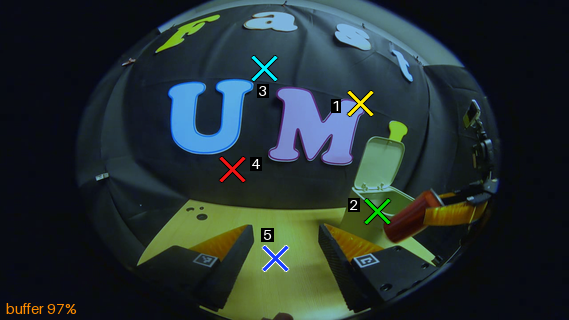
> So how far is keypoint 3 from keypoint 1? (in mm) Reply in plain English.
Approximately 402 millimetres.
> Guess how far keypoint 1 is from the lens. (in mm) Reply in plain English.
Estimated at 481 millimetres.
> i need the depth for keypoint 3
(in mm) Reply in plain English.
Somewhere near 382 millimetres.
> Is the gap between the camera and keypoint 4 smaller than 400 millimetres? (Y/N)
N
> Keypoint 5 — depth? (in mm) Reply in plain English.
Estimated at 369 millimetres.
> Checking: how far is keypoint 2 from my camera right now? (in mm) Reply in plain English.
Approximately 262 millimetres.
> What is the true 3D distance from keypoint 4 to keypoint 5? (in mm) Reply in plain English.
Around 396 millimetres.
